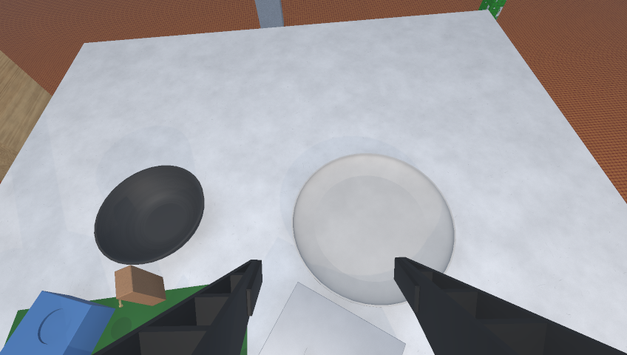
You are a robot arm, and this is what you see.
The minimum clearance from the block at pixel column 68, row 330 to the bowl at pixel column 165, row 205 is 0.055 meters.
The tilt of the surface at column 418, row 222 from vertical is 90 deg.
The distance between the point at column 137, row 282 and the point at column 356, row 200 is 0.328 meters.
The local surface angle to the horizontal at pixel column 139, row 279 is 90 deg.
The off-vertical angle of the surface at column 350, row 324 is 90 deg.
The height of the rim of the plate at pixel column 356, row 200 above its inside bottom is 0.019 meters.
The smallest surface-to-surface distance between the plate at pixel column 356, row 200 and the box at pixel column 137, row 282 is 0.199 meters.
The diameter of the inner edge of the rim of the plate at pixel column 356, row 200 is 0.244 meters.
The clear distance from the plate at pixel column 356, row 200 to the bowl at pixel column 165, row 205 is 0.134 meters.
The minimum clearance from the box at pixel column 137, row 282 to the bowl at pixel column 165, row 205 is 0.009 meters.
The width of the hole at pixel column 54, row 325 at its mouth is 0.039 meters.
